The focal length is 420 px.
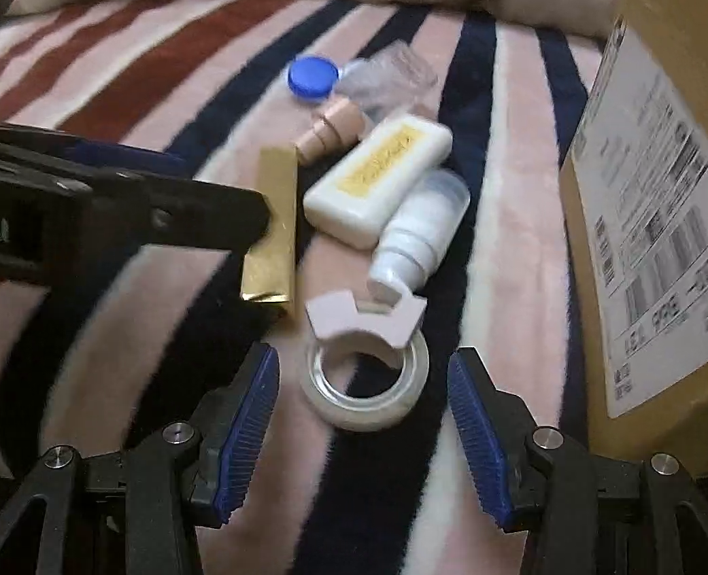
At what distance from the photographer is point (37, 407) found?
123 mm

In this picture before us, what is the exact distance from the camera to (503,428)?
0.084 metres

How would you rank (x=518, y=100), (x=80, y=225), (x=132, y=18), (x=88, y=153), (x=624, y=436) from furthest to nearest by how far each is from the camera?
1. (x=132, y=18)
2. (x=518, y=100)
3. (x=88, y=153)
4. (x=624, y=436)
5. (x=80, y=225)

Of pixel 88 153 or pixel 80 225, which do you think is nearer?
pixel 80 225

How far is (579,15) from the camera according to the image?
0.963 ft

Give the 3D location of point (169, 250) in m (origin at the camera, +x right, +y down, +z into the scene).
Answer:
(-0.079, -0.015, 0.166)

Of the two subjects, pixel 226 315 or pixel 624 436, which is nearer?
pixel 624 436

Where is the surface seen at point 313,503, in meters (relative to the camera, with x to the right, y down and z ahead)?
(-0.012, 0.066, 0.115)

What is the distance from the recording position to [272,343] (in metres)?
0.145

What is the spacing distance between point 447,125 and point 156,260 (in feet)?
0.545

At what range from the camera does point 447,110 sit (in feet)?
0.739

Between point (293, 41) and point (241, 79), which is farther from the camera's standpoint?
point (293, 41)

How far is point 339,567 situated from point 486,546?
0.146ft

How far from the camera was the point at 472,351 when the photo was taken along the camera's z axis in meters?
0.115

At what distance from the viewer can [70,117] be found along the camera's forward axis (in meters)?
0.227

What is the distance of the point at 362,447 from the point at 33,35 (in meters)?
0.593

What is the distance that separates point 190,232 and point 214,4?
1.240 feet

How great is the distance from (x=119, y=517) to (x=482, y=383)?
3.55 inches

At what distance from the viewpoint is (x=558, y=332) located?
14.6 centimetres

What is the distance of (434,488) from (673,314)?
85mm

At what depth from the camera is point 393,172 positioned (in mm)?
175

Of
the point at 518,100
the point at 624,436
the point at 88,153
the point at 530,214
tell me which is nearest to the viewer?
the point at 624,436

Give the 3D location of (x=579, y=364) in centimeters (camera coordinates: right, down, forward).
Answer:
(8.3, 3.0, 13.8)
